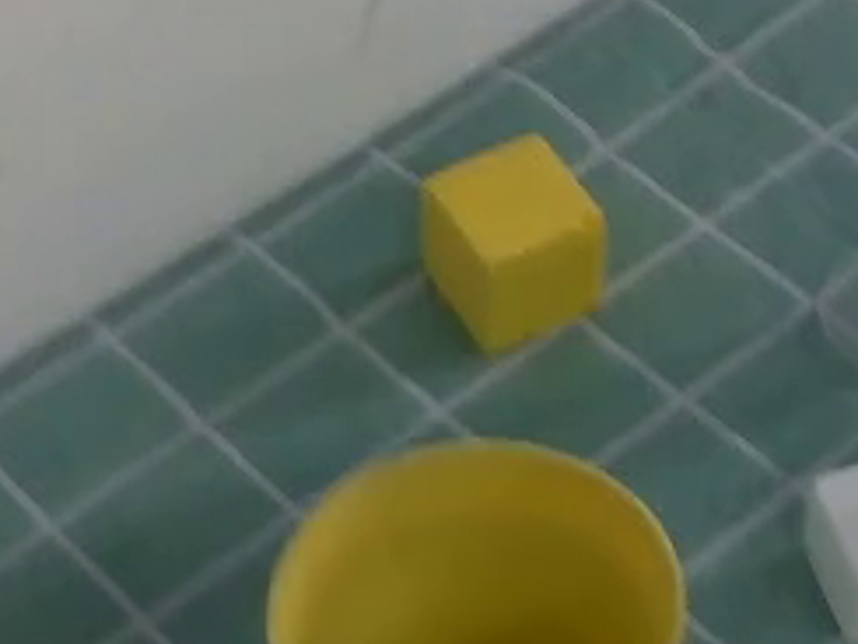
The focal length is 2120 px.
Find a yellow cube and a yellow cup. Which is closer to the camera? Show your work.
Yellow cube: pixel (516, 229), depth ≈ 54.5 cm
Yellow cup: pixel (474, 603), depth ≈ 43.9 cm
Comparison: 43.9 < 54.5
Closer: yellow cup
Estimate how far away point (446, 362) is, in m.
0.58
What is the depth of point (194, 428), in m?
0.57
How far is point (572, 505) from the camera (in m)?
0.41
